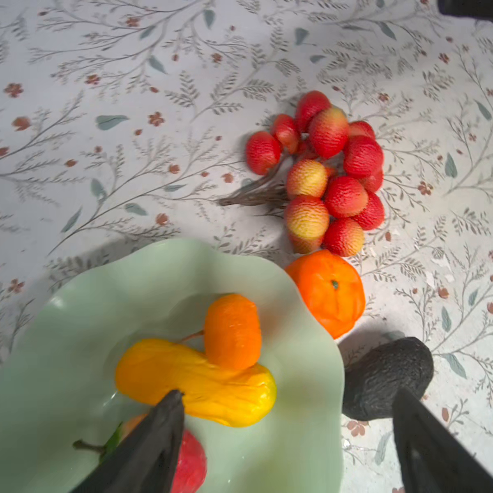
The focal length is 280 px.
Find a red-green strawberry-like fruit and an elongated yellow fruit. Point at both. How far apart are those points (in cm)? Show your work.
Red-green strawberry-like fruit: at (263, 148), depth ≈ 27.0 cm
Elongated yellow fruit: at (230, 397), depth ≈ 20.0 cm
Offset across the image ≈ 19.3 cm
Depth offset = 27.0 − 20.0 = 7.0 cm
Straight-line distance = √(offset across the image² + depth offset²) = √(19.3² + 7.0²) = 20.5 cm
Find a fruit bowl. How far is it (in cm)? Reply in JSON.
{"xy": [52, 401], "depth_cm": 18.8}
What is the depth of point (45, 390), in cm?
18.5
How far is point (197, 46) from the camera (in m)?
0.34
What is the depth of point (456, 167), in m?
0.35
